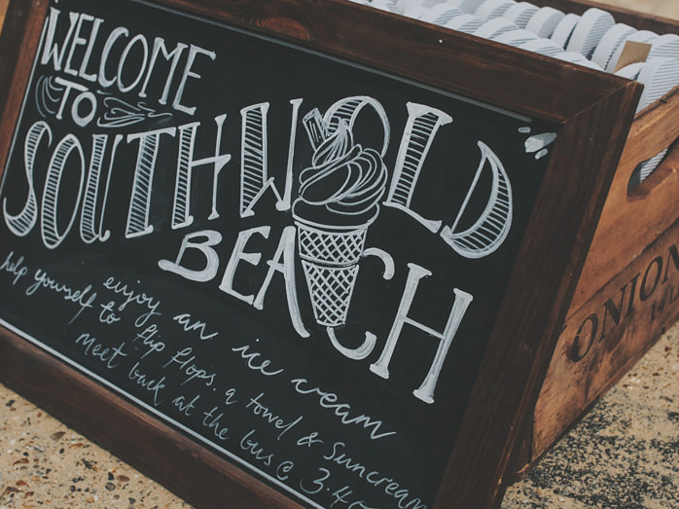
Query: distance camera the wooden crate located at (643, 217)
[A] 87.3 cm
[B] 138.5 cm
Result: [A] 87.3 cm
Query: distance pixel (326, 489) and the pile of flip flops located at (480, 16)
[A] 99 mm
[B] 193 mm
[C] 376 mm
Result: [C] 376 mm
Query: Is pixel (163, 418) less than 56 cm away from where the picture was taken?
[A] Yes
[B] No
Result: [B] No
